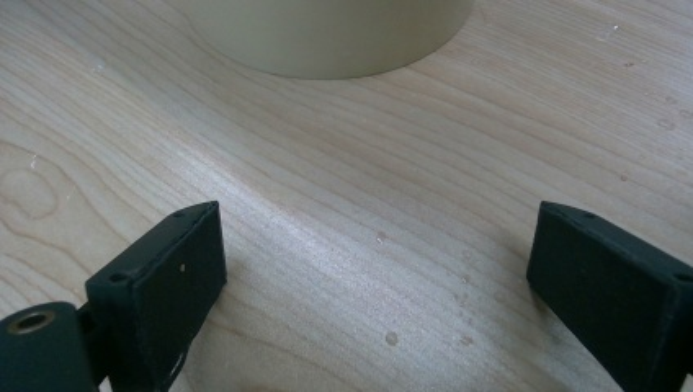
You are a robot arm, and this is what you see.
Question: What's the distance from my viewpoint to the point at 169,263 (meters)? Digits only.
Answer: 0.063

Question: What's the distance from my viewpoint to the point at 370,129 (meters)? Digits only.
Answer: 0.124

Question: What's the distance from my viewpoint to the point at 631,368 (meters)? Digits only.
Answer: 0.063

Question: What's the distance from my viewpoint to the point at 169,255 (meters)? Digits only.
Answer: 0.063

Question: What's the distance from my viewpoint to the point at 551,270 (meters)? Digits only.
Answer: 0.080

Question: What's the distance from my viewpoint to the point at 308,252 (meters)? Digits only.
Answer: 0.103

